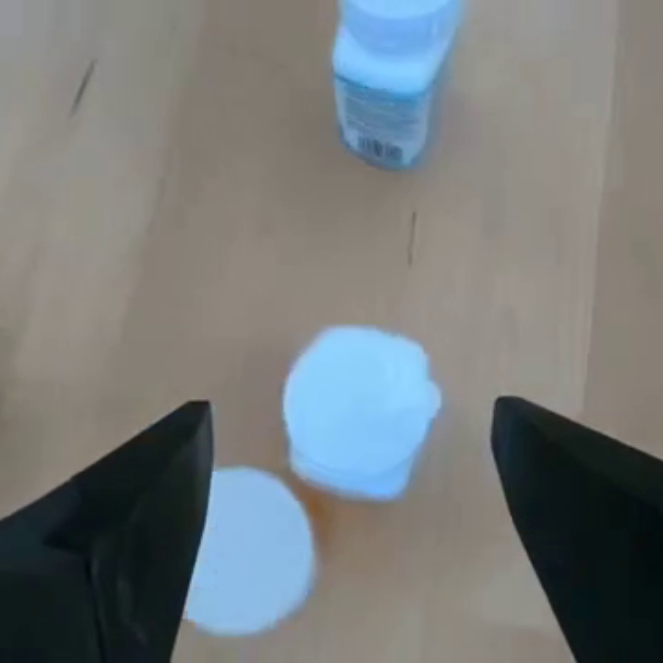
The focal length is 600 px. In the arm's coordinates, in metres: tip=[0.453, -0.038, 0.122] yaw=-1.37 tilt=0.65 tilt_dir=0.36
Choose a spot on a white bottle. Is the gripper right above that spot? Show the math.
White bottle: at (393, 39)
Going straight down, the gripper lands at: (368, 452)
Error right in the picture ≈ 0.011 m
Error up in the picture ≈ 0.127 m
Picture right, in the arm's axes = (cos(yaw), sin(yaw)) = (cos(-1.37), sin(-1.37)) = (0.199, -0.980)
Picture up, in the arm's axes = (-sin(yaw), cos(yaw)) = (0.980, 0.199)
Move = error right * picture right + error up * picture up = 0.011 * (0.199, -0.980) + 0.127 * (0.980, 0.199) = (0.127, 0.014) m
Target = tip + move = (0.453, -0.038) + (0.127, 0.014) = (0.580, -0.024) m
Length of the move = sqrt(0.127^2 + 0.014^2) = 0.128 m
Lined up (within 0.02 m)? 0.128 >= 0.02, so no
